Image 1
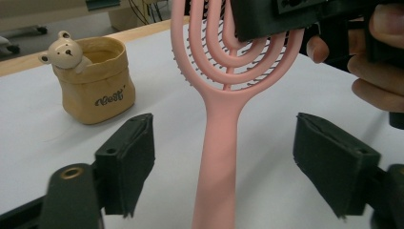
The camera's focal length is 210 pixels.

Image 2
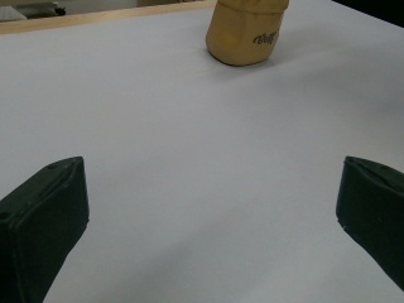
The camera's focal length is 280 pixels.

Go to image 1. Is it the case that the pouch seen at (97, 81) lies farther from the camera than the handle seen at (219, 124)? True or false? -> True.
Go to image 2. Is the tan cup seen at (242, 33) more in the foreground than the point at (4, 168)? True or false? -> False.
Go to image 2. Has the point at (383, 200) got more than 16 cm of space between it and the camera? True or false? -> False.
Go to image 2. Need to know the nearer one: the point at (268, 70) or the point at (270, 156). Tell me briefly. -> The nearer one is the point at (270, 156).
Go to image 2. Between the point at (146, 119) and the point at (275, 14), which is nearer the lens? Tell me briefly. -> The point at (146, 119) sits closer.
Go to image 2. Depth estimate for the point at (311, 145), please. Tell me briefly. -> Around 23.9 cm.
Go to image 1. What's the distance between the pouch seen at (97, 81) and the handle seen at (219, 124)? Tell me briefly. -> Somewhere around 15.9 cm.
